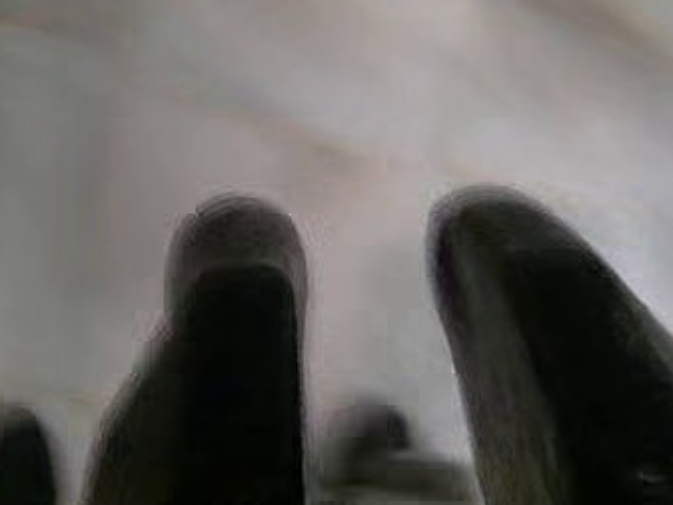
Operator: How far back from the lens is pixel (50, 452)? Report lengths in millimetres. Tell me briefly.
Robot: Looking through the camera, pixel (50, 452) is about 617 mm away.
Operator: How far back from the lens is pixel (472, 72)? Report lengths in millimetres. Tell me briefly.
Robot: Looking through the camera, pixel (472, 72) is about 623 mm away.
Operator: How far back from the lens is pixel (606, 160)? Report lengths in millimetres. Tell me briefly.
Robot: Looking through the camera, pixel (606, 160) is about 623 mm away.
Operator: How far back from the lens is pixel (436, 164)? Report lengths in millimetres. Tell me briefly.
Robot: Looking through the camera, pixel (436, 164) is about 622 mm away.
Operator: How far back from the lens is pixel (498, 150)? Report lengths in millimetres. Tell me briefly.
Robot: Looking through the camera, pixel (498, 150) is about 622 mm away.
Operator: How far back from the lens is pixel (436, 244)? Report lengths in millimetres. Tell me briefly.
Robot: Looking through the camera, pixel (436, 244) is about 101 mm away.
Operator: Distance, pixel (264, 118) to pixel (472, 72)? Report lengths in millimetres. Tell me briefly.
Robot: From pixel (264, 118) to pixel (472, 72) it is 163 mm.
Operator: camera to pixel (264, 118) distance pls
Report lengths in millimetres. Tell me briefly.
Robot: From the viewpoint of this photo, pixel (264, 118) is 626 mm away.
